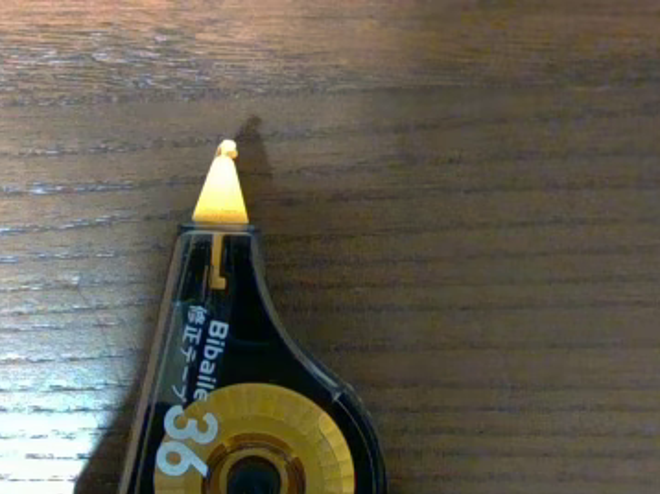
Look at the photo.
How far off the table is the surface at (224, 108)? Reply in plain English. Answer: Measured up from the table, the surface at (224, 108) is at 0.0 cm.
